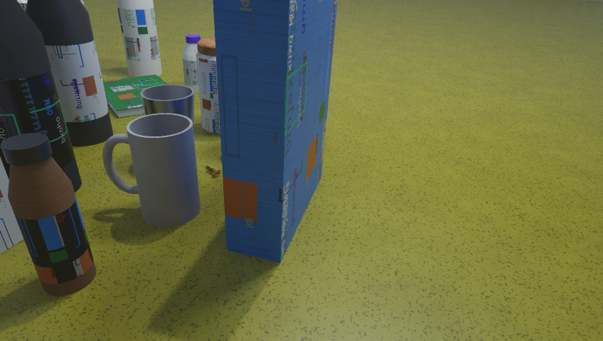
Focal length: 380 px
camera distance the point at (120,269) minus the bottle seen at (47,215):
7.0cm.
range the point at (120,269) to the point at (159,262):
3.6cm.
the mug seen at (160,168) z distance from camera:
39.5cm.
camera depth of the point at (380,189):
52.7cm.
